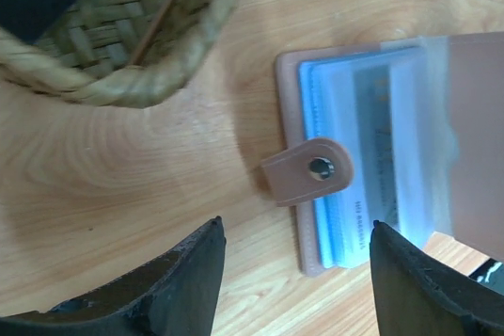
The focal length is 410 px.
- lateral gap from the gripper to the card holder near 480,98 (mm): right: 77
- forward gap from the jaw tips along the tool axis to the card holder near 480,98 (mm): 54
